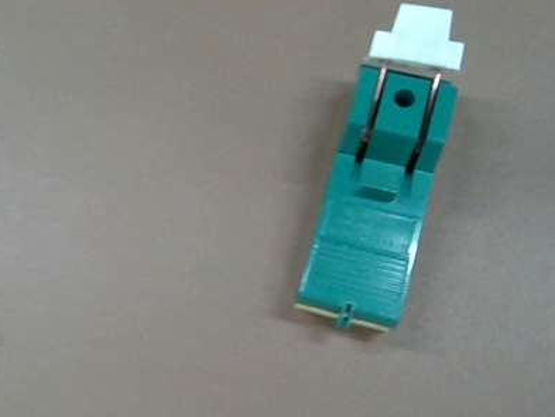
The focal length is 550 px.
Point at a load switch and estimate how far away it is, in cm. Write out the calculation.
Location: (380, 224)
Edges: (343, 327), (426, 7)
Size in the image = √((426 − 343)² + (327 − 7)²) = 331 px
True size ≈ 14.3 cm
Distance = focal length × true size / size in the image = 550 × 14.3 / 331 = 23.8 cm
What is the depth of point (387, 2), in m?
0.296
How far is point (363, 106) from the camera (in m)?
0.231
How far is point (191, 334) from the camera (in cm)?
26.2
